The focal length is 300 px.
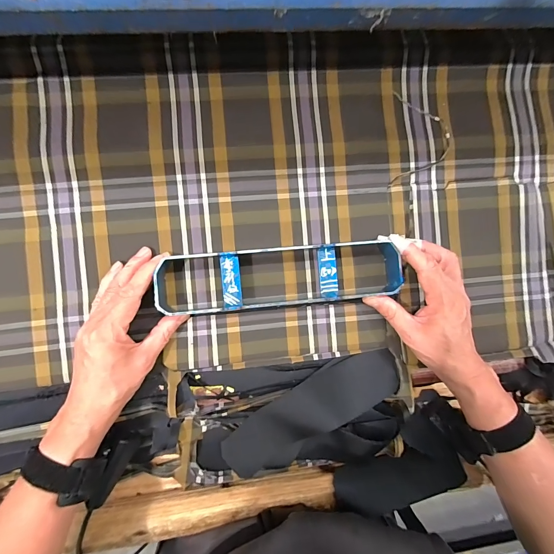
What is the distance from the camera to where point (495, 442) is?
0.295m

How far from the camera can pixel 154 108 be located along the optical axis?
13.13 inches

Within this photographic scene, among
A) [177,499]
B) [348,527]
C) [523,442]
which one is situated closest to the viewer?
[348,527]

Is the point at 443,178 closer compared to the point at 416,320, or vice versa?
the point at 416,320

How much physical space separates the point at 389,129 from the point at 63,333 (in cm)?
43.2

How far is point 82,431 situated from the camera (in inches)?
10.56

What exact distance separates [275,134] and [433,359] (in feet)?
0.989

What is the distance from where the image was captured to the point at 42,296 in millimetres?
322

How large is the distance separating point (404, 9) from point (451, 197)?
19.9 cm

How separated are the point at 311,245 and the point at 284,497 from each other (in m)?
0.292

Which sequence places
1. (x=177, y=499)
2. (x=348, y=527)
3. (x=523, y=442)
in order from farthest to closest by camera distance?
(x=177, y=499) → (x=523, y=442) → (x=348, y=527)

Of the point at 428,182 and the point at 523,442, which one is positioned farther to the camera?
the point at 428,182

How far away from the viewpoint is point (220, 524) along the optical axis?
0.338m

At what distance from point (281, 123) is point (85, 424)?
0.364 meters

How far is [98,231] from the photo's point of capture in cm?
32.9

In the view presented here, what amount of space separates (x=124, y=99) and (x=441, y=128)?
0.373 m

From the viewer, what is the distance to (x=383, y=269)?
36.1cm

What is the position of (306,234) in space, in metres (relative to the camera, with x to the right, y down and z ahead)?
(0.035, -0.049, 0.349)

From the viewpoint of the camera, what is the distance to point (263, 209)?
0.347 metres

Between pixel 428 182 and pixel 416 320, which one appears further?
pixel 428 182

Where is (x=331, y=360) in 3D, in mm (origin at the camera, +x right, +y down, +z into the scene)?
(64, 97, 353)

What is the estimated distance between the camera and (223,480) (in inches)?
14.04

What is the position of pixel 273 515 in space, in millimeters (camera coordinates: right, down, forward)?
(-4, 258, 326)
